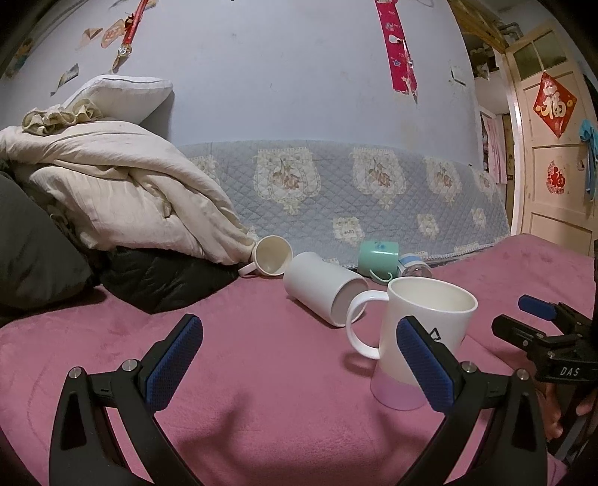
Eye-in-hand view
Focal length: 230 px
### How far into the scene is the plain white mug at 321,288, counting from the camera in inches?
11.6

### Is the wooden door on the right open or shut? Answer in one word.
Open

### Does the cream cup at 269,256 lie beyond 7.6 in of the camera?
Yes

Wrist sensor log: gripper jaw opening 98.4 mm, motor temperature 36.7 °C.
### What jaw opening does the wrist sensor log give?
The log gives a jaw opening of 98.4 mm.

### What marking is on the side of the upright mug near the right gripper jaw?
A small black triangle outline

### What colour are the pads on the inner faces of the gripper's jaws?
The pads are dark blue.

